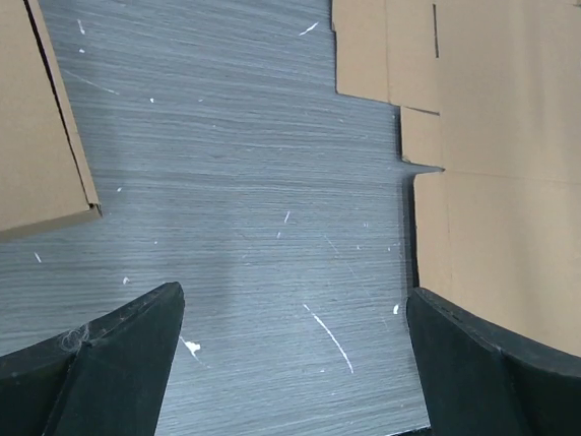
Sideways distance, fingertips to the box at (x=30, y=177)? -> 0.141 m to the left, roughly.
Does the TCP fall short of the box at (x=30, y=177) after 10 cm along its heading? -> no
